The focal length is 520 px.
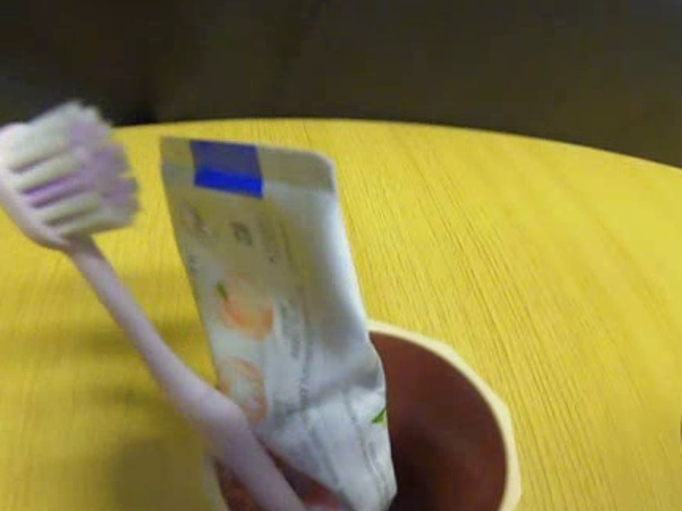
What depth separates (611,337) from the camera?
276mm

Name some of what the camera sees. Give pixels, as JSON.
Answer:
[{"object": "pink toothbrush", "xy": [151, 336]}, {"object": "white toothpaste tube", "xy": [285, 320]}]

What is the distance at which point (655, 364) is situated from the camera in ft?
0.87

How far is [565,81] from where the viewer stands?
0.38 m

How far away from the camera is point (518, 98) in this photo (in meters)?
0.40

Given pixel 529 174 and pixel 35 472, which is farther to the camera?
pixel 529 174

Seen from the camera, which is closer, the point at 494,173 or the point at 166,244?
the point at 166,244

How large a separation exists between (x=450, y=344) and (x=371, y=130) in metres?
0.24

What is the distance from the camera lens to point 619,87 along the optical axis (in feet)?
1.24

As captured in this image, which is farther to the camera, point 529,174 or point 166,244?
point 529,174

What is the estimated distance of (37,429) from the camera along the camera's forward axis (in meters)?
0.18

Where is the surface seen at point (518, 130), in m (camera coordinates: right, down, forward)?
(0.162, -0.139, 0.440)

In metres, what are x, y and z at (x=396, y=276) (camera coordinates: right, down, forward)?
(0.031, 0.012, 0.287)

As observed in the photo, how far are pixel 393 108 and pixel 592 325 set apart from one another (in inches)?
9.65

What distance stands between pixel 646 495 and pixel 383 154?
0.32 meters

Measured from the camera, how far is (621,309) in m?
0.30

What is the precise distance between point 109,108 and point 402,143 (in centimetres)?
23.2

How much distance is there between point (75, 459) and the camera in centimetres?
17.6
